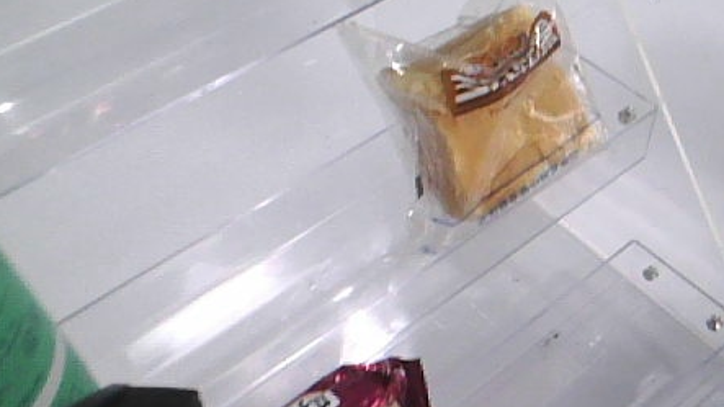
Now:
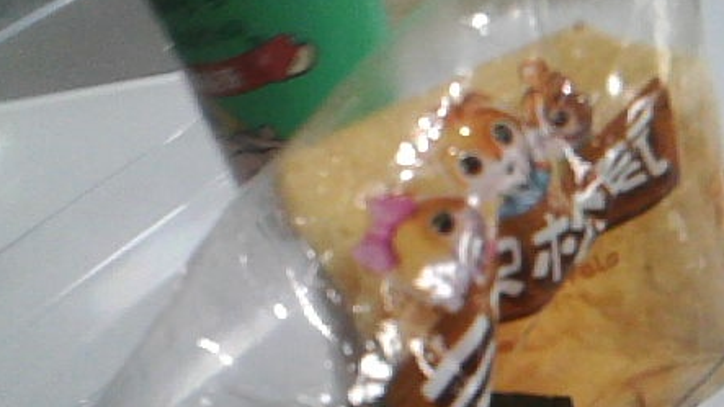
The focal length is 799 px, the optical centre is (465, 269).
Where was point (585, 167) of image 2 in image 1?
out of view
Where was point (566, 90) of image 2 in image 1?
out of view
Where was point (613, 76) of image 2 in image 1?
out of view
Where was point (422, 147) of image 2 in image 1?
out of view
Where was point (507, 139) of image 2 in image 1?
out of view
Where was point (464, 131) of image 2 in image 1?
out of view
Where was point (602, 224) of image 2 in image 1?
out of view
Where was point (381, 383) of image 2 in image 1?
out of view
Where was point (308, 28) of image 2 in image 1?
out of view
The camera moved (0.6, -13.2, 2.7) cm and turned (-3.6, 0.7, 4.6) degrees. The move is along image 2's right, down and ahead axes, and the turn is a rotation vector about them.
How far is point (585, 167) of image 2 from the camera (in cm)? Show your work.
Same point in image 1: out of view, so can't triangulate
Depth by eye: about 11.8 cm
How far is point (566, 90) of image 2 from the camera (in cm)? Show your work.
Same point in image 1: out of view, so can't triangulate
Depth by eye: about 11.8 cm
